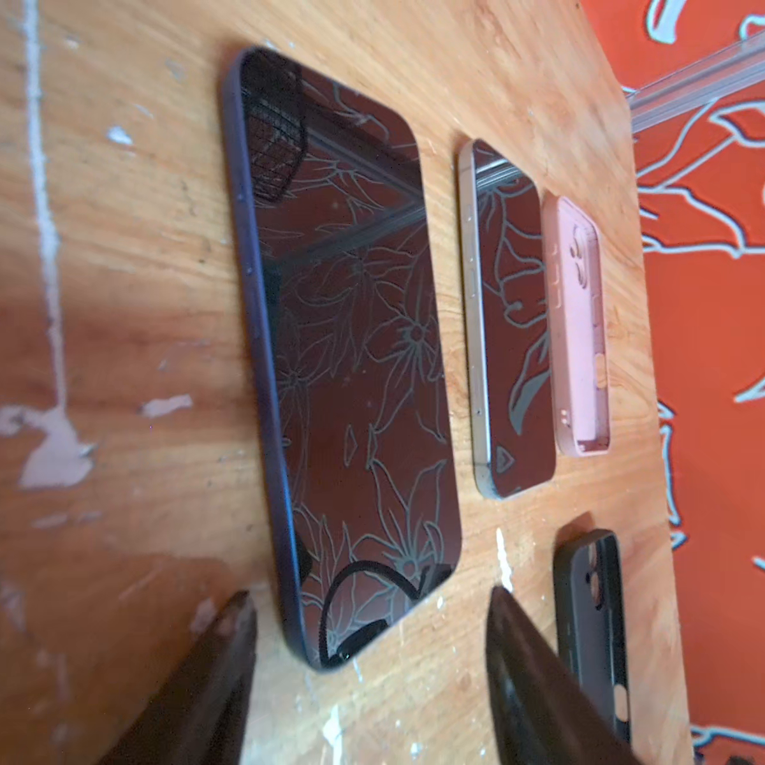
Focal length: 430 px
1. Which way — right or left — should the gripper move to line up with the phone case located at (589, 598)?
right
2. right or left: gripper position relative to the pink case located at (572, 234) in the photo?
left
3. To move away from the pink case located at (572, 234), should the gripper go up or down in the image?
down
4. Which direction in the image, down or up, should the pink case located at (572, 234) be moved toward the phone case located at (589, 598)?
down
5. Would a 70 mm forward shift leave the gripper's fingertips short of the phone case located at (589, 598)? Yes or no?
yes
